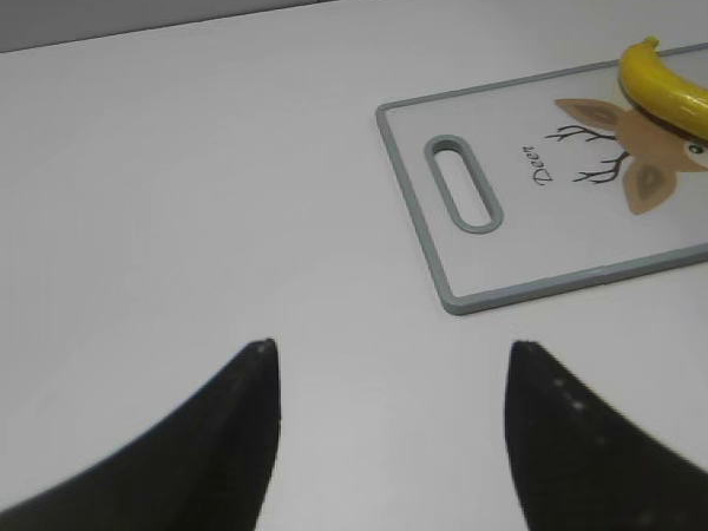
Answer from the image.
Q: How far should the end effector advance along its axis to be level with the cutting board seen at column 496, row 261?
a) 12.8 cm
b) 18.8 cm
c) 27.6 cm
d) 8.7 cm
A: c) 27.6 cm
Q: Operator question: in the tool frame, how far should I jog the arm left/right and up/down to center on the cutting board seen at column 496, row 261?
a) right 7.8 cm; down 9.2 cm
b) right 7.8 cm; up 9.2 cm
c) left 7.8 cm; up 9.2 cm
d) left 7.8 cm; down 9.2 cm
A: a) right 7.8 cm; down 9.2 cm
